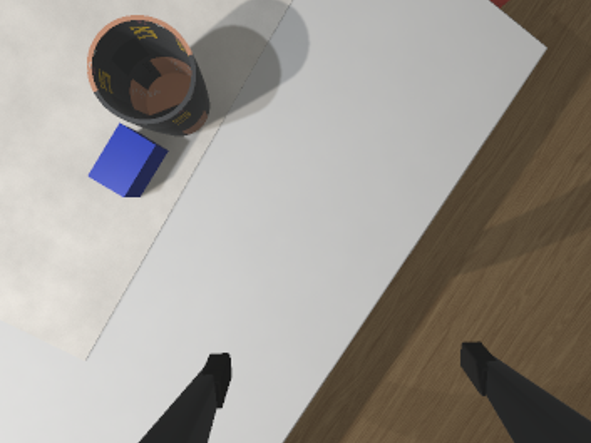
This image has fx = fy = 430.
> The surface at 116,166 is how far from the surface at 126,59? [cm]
8.6 cm
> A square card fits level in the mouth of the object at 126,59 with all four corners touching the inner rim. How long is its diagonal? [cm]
6.7 cm
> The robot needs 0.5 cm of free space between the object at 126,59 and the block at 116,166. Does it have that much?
Yep
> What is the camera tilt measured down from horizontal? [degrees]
86 deg
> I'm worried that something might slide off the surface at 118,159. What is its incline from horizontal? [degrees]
0 deg
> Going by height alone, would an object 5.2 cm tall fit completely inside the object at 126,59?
Yep
